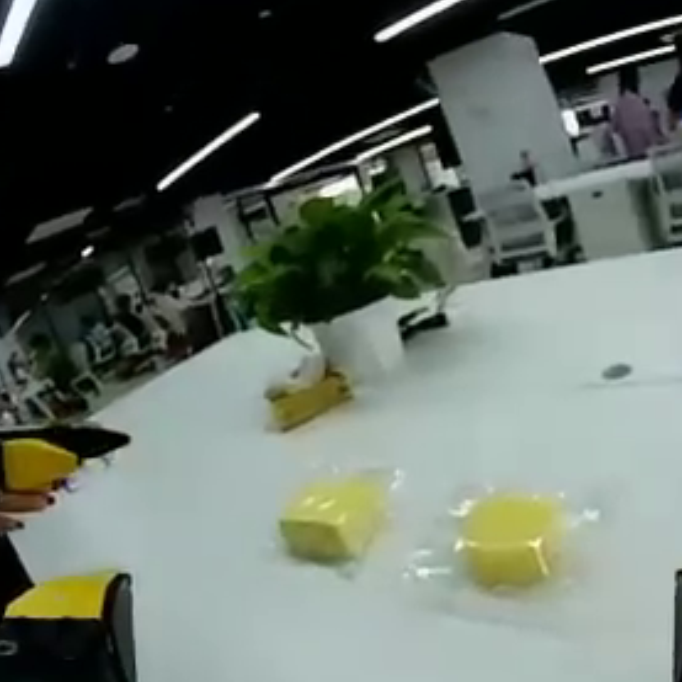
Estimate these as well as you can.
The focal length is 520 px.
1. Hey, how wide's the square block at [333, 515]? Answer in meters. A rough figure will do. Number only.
0.10
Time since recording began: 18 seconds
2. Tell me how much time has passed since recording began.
18 seconds
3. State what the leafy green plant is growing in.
The leafy green plant is in a white pot.
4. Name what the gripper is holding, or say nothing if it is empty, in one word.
Nothing
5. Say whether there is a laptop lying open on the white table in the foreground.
No, there isn't.
